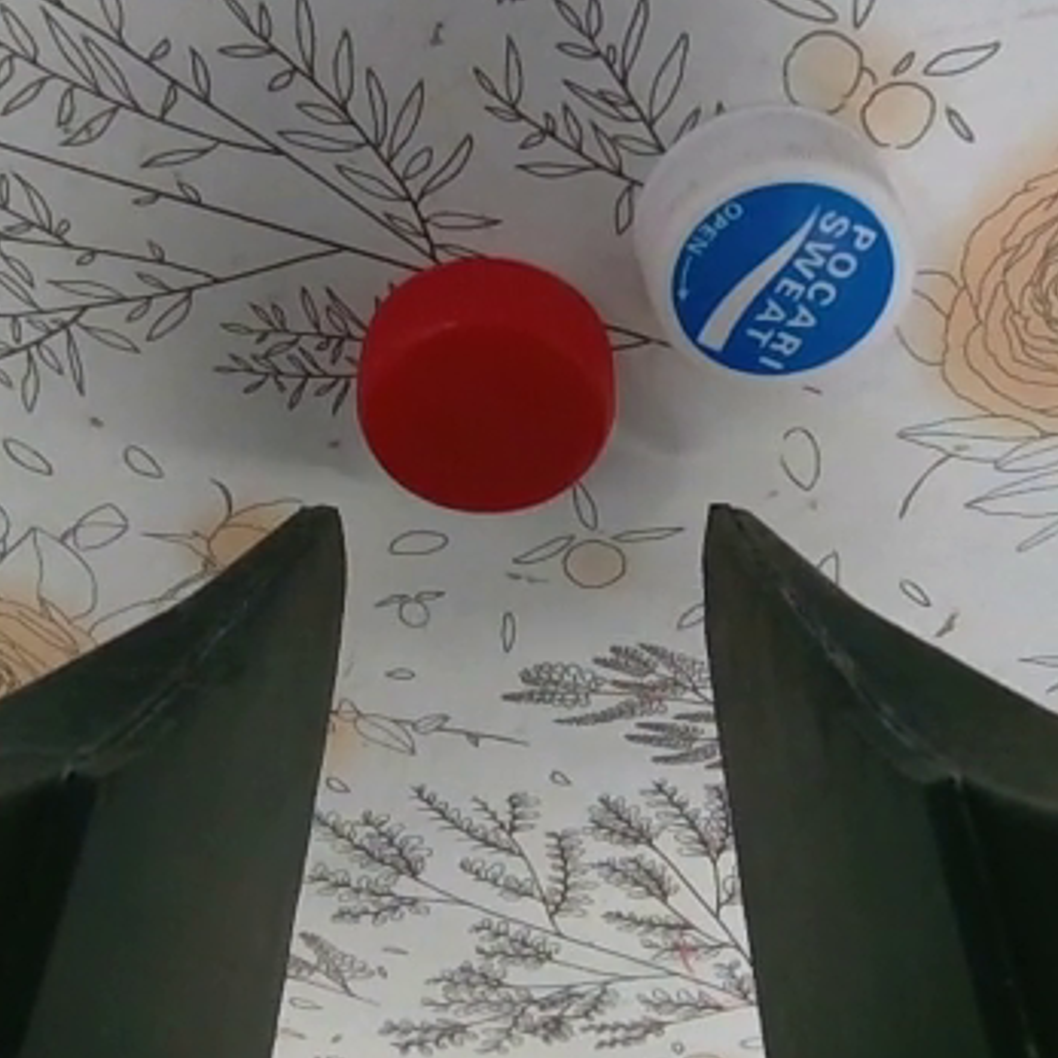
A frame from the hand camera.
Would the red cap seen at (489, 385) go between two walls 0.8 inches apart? no
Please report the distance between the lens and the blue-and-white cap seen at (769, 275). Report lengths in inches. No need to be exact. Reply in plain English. I'd say 5 inches.
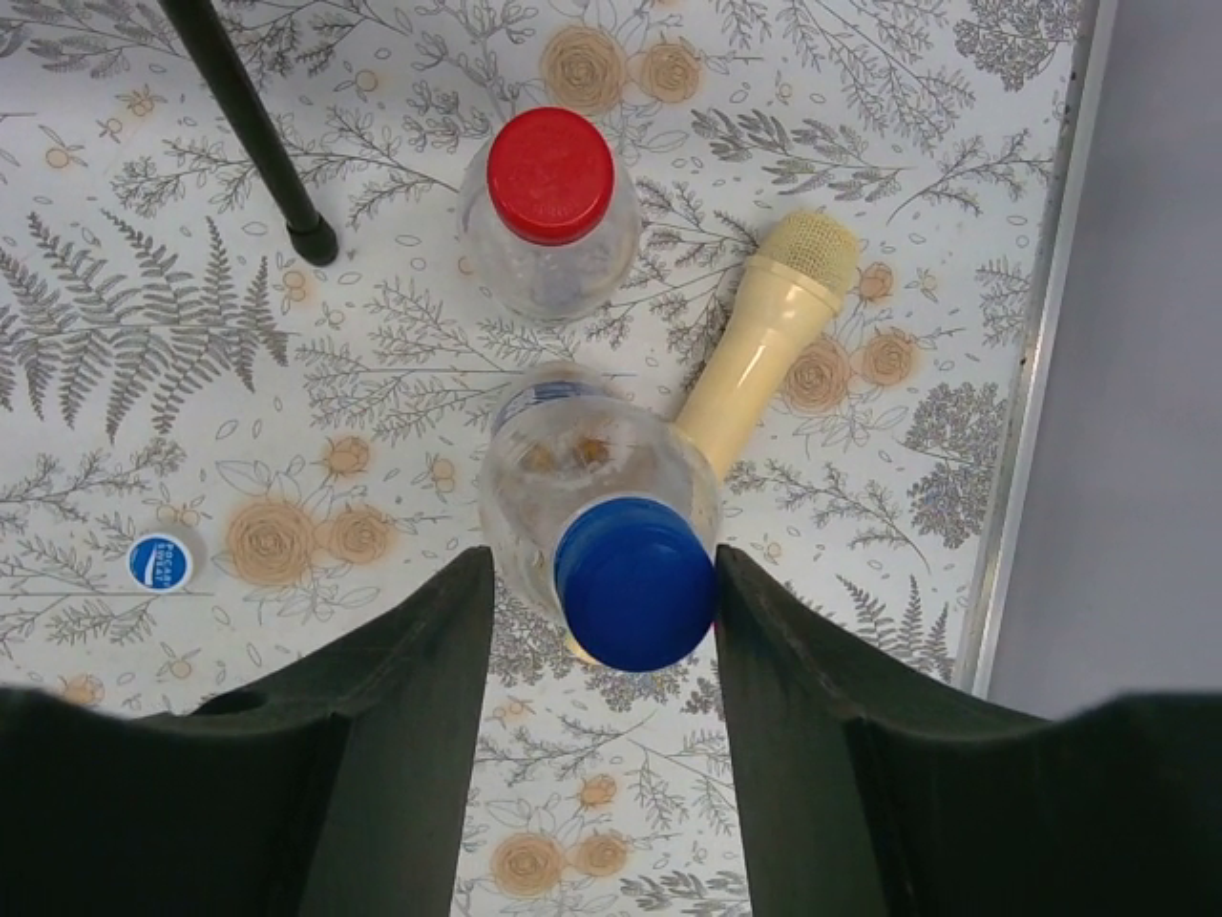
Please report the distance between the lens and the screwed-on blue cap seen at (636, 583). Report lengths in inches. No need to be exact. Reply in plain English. I'd say 5 inches.
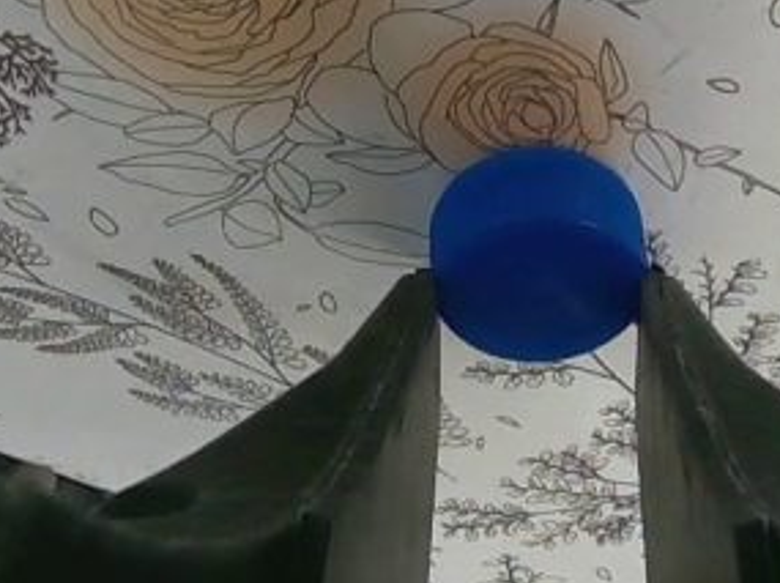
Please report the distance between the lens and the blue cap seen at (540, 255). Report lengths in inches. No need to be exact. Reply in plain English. I'd say 6 inches.
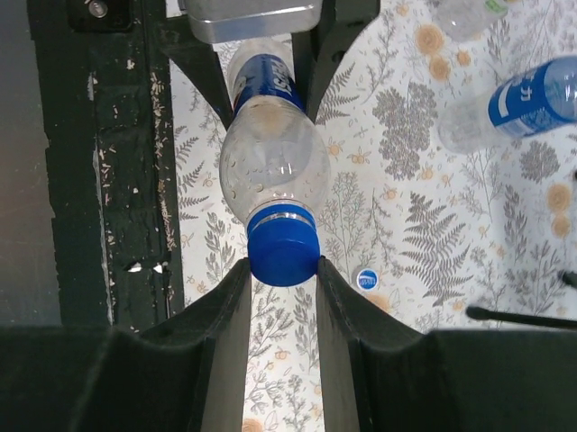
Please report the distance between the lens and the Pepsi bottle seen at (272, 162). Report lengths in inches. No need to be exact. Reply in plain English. I'd say 7 inches.
